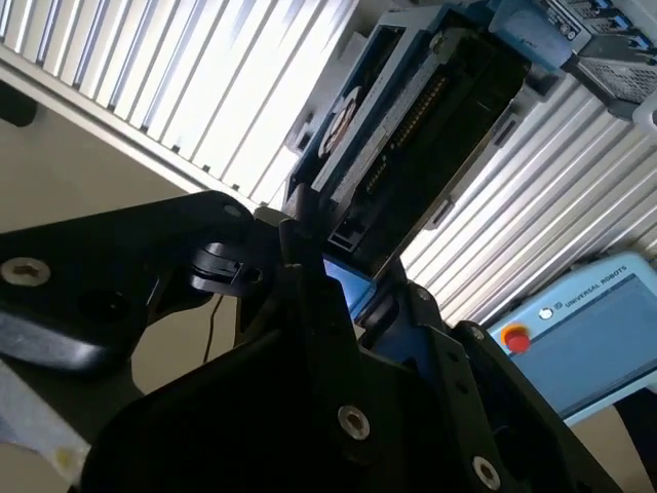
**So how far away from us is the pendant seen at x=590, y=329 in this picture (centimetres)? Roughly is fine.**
approximately 52 cm

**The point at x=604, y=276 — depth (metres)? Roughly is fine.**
approximately 0.49 m

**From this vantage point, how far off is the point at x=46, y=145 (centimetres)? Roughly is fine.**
approximately 128 cm

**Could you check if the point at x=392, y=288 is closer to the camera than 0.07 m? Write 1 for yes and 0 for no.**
0

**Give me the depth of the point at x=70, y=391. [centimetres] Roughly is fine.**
approximately 6 cm

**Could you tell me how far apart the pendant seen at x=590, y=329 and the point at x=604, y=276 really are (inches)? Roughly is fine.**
approximately 3 in

